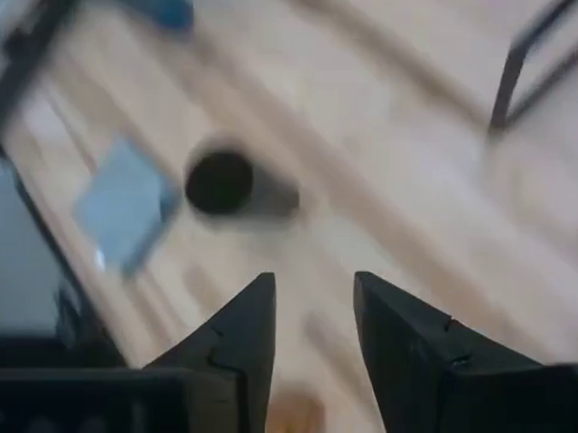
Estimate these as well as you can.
[INFO] farther of the black cup located at (222, 184) and the surface at (326, 159): surface at (326, 159)
[INFO] measured depth of the surface at (127, 147) (cm): 55.9
[INFO] distance the black cup located at (222, 184) to the surface at (296, 177) (cm): 13.5
[INFO] depth reading for the surface at (531, 259) (cm): 37.4
[INFO] real distance the surface at (326, 159) to the surface at (27, 53) (cm): 59.1
[INFO] nearer item, the surface at (27, 53) vs the surface at (296, 177): surface at (296, 177)
[INFO] the surface at (278, 29) camera range (cm): 49.8
